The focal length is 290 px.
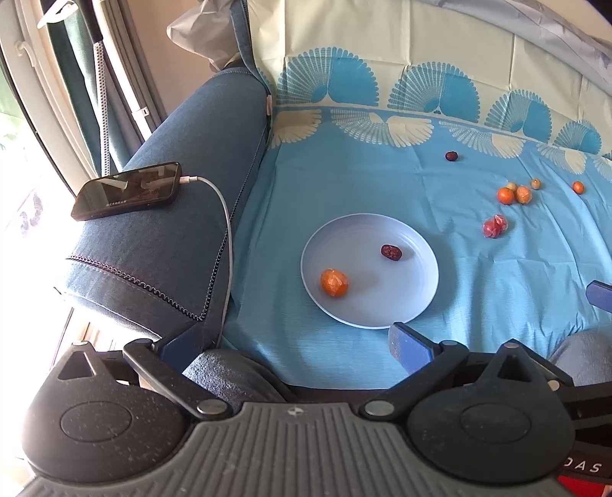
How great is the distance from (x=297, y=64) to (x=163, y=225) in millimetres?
545

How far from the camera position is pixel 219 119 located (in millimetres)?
469

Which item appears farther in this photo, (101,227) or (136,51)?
(136,51)

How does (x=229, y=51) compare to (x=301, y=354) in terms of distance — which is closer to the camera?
(x=301, y=354)

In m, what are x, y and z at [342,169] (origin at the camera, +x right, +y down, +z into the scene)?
(0.091, -0.175, 0.560)

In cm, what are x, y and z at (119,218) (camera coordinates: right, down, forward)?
(-21.6, -4.5, 29.4)

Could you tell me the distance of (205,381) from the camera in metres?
0.279

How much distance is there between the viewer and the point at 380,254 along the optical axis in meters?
0.419

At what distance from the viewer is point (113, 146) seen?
692 millimetres

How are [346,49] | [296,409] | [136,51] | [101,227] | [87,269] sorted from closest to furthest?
[296,409] < [87,269] < [101,227] < [346,49] < [136,51]

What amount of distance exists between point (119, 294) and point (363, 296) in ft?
0.988

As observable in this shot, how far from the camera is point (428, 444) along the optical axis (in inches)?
1.76

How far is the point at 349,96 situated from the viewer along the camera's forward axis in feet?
2.112

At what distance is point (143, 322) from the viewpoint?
251 millimetres

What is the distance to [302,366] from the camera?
337 mm

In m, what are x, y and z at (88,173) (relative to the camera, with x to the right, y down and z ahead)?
(-0.816, -0.321, 0.854)

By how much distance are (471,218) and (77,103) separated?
108.3cm

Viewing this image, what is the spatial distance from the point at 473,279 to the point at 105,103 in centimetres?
88.6

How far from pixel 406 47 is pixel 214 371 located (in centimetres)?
78.0

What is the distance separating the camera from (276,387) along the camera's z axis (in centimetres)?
32.3

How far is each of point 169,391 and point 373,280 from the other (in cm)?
35.9

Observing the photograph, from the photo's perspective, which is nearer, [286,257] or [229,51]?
[286,257]

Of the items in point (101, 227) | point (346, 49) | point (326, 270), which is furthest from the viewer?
point (346, 49)
